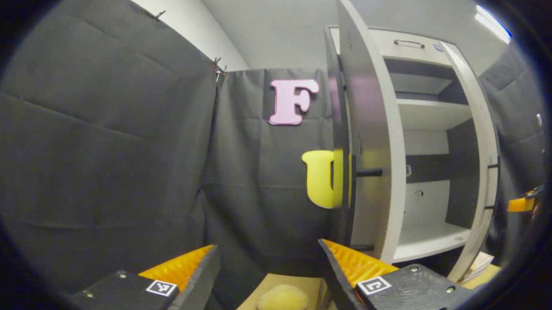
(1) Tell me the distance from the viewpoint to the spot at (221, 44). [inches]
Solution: 73.9 in.
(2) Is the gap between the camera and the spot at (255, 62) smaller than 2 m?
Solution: No.
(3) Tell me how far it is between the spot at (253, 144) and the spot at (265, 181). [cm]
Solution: 24.6 cm.
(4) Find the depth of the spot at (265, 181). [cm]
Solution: 99.2 cm.
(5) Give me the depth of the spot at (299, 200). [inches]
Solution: 37.5 in.
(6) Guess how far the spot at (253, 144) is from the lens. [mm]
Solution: 1050 mm.
